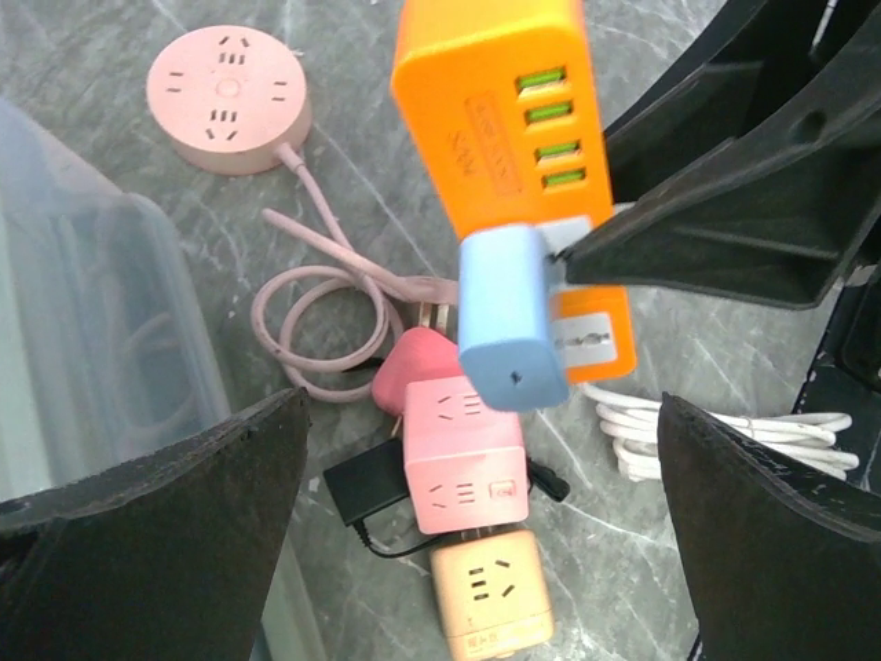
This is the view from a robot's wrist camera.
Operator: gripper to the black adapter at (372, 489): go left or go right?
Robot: Left, as far as I can tell.
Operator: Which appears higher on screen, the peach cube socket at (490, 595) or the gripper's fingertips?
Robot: The gripper's fingertips are higher in the photo.
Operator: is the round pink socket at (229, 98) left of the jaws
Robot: Yes
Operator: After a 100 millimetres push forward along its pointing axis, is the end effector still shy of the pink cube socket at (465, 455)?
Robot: No
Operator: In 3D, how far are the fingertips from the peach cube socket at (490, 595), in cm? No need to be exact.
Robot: Looks like 19 centimetres.
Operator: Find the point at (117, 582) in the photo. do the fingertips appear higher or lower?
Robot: The fingertips are higher in the photo.
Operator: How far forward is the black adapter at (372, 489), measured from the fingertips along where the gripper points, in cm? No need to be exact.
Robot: 7 centimetres or so.
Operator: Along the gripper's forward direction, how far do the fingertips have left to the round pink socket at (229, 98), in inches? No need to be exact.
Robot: 11 inches in the pointing direction.
